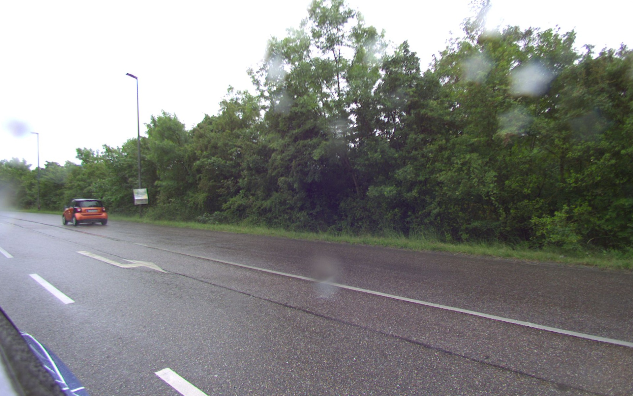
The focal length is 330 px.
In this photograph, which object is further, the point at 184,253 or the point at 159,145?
the point at 159,145

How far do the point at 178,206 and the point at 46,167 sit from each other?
45.6 meters

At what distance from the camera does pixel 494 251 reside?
800 cm

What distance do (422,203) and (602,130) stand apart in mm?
4912

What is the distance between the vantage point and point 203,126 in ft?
63.3

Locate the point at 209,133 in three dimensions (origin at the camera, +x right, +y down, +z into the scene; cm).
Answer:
(-665, -405, 2145)

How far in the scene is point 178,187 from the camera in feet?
70.2

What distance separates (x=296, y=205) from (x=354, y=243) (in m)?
4.85

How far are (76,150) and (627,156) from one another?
44.2 metres

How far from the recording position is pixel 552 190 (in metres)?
8.93

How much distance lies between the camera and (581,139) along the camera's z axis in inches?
308

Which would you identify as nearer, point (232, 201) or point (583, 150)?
point (583, 150)

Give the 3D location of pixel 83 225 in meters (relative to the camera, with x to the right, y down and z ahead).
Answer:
(-12.23, 1.50, 17.67)

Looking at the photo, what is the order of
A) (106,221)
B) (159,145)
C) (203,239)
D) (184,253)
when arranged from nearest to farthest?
(184,253), (203,239), (106,221), (159,145)

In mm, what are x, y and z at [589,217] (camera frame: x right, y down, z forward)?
(6610, 473, 7824)

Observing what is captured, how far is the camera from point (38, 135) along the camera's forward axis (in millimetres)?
42575

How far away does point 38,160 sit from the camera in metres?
42.5

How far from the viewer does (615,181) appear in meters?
8.40

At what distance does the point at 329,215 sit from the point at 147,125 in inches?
757

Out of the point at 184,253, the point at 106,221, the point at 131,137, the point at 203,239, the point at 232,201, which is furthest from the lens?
the point at 131,137

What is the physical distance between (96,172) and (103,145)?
11742 millimetres

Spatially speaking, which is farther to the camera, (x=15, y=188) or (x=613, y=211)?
(x=15, y=188)

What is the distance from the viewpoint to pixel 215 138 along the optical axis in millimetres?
19558
